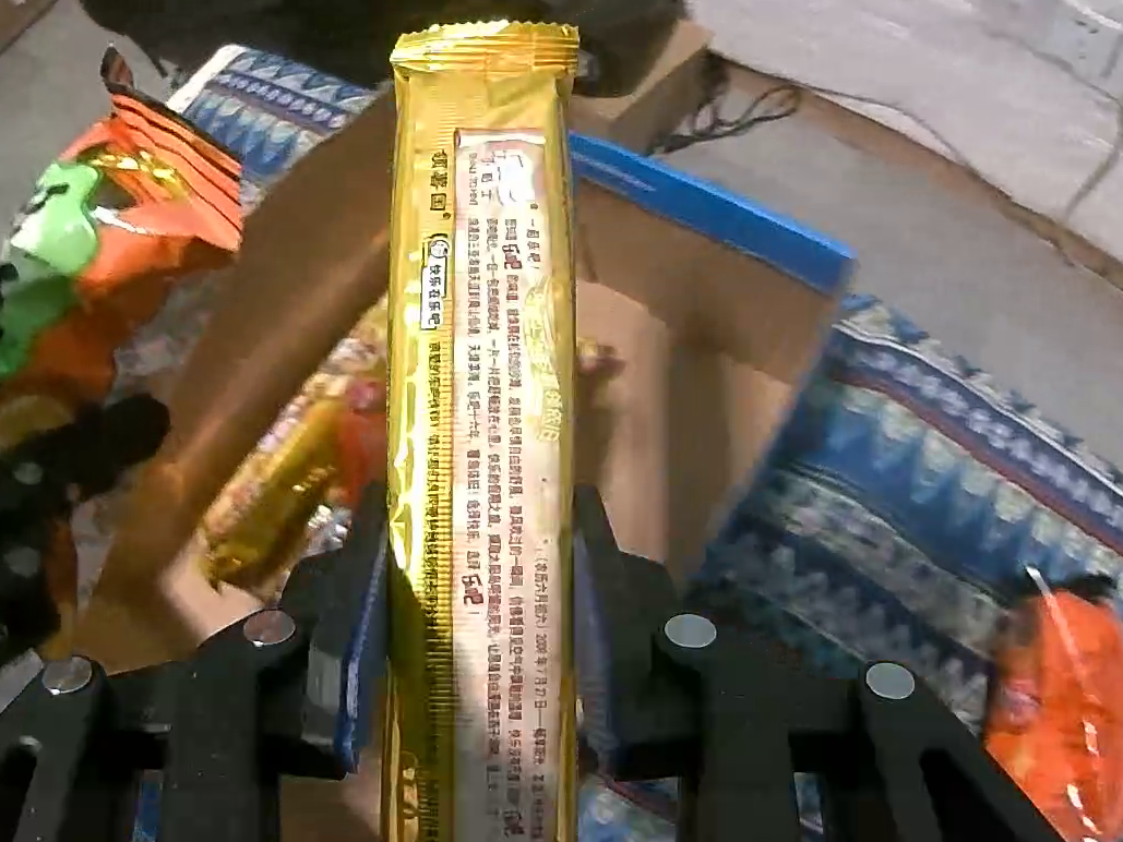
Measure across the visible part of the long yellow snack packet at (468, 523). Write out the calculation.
Real size ≈ 2.9 cm
Edges: (386, 522), (572, 526)
Size in pixels = √((572 - 386)² + (526 - 522)²) = 186 px
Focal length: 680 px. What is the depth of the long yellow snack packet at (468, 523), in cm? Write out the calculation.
Distance from the camera = focal length · real size / size in pixels = 680 · 2.9 / 186 = 10.6 cm
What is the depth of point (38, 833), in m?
0.04
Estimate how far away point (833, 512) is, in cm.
25.0
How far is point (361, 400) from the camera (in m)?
0.30
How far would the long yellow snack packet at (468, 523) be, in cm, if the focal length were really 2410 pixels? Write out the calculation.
Distance from the camera = focal length · real size / size in pixels = 2410 · 2.9 / 186 = 37.6 cm
